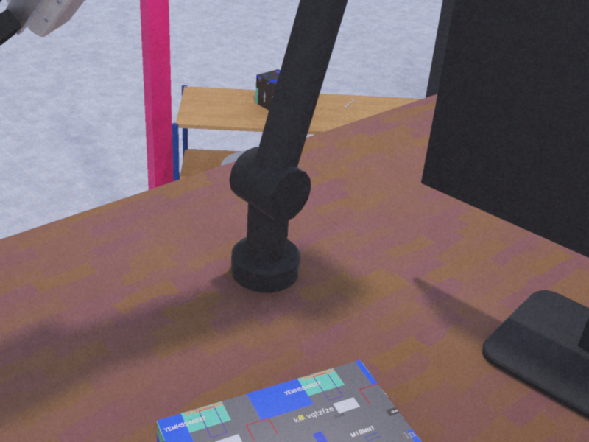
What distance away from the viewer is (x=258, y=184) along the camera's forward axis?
0.83m

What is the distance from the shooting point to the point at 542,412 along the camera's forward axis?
770 millimetres

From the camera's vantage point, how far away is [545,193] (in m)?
0.79

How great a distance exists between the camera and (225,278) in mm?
922

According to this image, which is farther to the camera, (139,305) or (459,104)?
(139,305)

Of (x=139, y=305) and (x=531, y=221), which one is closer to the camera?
(x=531, y=221)

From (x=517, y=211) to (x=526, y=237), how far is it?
24.5 cm

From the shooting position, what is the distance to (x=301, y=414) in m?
0.68

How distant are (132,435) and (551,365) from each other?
45.3 cm

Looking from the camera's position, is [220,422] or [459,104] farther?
[459,104]

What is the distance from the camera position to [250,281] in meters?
0.89

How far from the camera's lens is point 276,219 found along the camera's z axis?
84.5 centimetres

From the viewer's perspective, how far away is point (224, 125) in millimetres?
1690

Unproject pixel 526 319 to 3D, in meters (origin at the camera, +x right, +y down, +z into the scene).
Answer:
(0.276, 0.117, 0.880)

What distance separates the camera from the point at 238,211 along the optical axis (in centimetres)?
105.5

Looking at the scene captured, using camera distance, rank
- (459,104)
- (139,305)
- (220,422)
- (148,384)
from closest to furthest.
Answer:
(220,422), (148,384), (459,104), (139,305)

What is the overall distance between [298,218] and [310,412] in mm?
412

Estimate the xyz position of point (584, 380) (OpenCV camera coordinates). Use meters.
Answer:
(0.314, 0.172, 0.800)

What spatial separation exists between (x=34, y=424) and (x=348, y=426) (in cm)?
30.2

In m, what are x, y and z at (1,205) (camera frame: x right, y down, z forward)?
(-1.047, -0.056, 2.641)

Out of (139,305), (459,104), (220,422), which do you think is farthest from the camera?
(139,305)

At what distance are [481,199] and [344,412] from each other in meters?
0.31

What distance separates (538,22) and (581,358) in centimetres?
37.3
